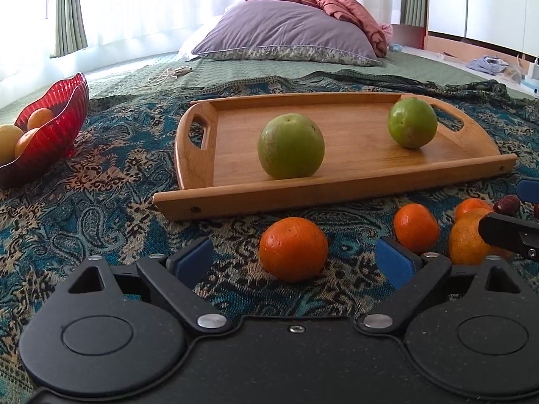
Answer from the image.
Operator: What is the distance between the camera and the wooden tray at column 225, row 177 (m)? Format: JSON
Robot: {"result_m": 0.254}
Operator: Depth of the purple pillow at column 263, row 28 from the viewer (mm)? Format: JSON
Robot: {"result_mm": 933}
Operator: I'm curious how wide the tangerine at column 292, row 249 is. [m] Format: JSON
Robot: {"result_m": 0.039}
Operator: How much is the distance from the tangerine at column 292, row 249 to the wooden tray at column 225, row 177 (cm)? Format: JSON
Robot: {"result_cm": 12.8}
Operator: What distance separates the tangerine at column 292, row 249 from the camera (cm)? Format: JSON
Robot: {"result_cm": 14.9}
